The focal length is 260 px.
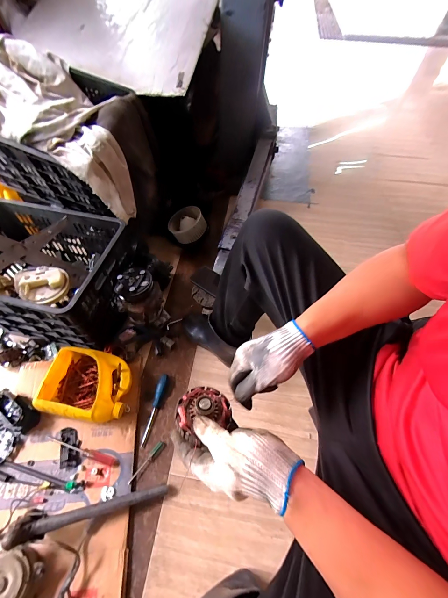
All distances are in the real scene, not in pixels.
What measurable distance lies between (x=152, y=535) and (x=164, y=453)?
16.6 cm

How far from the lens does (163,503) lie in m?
0.639

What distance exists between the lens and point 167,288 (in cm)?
98.9

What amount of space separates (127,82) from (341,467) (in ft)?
3.826

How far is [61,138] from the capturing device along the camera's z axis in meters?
0.733

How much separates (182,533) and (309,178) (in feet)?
5.536

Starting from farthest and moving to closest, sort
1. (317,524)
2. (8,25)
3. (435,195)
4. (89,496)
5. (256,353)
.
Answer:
(435,195) → (8,25) → (89,496) → (256,353) → (317,524)

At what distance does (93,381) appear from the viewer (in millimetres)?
755

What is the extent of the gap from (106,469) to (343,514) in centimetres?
62.4

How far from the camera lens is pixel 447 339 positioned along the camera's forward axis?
25.0 centimetres

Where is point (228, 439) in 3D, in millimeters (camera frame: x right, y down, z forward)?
(4, 158, 294)

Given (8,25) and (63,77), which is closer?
(63,77)

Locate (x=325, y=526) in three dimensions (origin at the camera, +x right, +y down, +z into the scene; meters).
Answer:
(0.096, 0.215, 0.250)

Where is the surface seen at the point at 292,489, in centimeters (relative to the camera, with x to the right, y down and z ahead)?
(6.8, 19.2, 26.5)

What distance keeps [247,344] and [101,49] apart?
4.332ft

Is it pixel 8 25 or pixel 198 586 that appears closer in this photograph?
pixel 198 586

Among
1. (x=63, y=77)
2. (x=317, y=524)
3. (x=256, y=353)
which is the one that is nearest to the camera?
(x=317, y=524)

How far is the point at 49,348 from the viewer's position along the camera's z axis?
84.2cm

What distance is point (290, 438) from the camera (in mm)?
729

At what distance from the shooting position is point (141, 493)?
24.44 inches

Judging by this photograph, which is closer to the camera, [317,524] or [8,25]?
[317,524]

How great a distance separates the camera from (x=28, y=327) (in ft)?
2.591

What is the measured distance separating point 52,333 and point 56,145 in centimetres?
54.4
